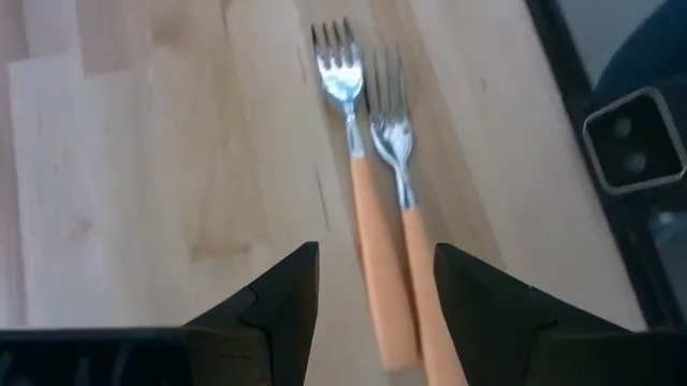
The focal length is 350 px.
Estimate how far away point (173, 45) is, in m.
0.210
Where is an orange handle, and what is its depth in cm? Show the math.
Location: (388, 295)
Edges: (363, 267), (398, 260)
Apparent span = √((398 − 363)² + (267 − 260)²) = 36 px
Physical span ≈ 1.9 cm
Distance from the camera = focal length × physical span ÷ apparent span = 350 × 1.9 ÷ 36 = 18.5 cm
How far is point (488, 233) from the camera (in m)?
0.190
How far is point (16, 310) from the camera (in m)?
0.182
